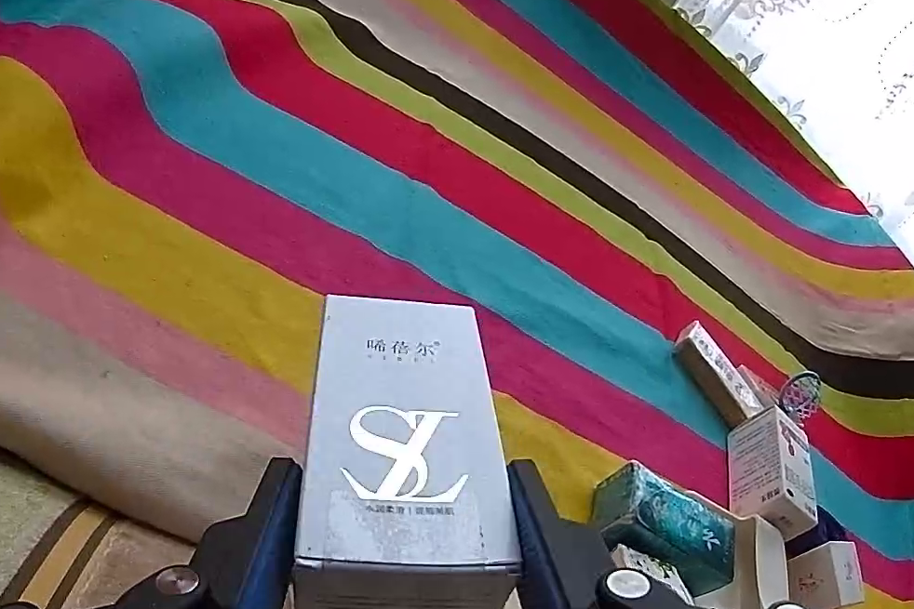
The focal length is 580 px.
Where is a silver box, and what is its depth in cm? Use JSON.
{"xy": [406, 537], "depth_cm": 9.6}
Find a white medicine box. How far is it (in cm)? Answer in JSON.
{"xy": [768, 449], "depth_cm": 26.8}
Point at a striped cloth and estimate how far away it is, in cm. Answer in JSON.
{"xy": [266, 59], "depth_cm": 29.7}
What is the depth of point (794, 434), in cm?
27.6
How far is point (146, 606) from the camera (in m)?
0.07
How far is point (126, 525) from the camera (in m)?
0.14
